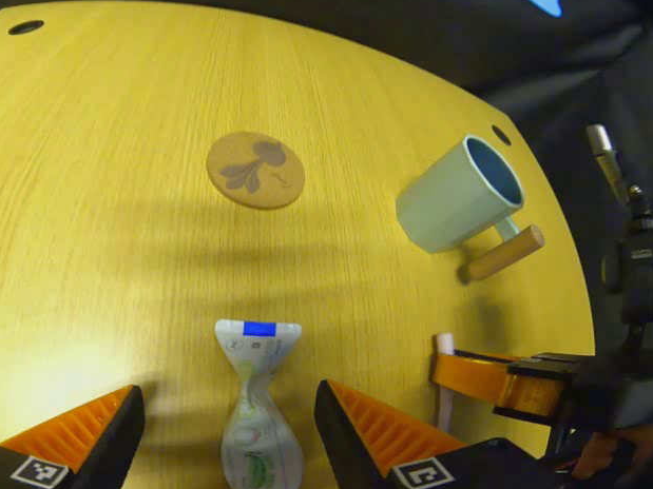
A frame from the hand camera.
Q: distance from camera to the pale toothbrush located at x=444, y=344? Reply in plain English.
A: Looking through the camera, the pale toothbrush located at x=444, y=344 is about 0.263 meters away.
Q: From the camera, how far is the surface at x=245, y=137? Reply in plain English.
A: The camera sees the surface at x=245, y=137 at a depth of 0.289 meters.
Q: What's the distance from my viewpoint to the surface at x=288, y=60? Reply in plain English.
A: Seen from the camera, the surface at x=288, y=60 lies at a depth of 0.403 meters.
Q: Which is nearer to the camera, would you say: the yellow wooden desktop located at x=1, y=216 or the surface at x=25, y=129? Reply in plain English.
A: Out of the yellow wooden desktop located at x=1, y=216 and the surface at x=25, y=129, closest to the camera is the yellow wooden desktop located at x=1, y=216.
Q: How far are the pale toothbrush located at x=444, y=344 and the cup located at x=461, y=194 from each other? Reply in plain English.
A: The distance of the pale toothbrush located at x=444, y=344 from the cup located at x=461, y=194 is about 0.135 meters.
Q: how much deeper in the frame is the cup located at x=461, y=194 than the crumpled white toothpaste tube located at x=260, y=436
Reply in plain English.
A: Compared with the crumpled white toothpaste tube located at x=260, y=436, the cup located at x=461, y=194 is farther from the lens by 0.096 meters.
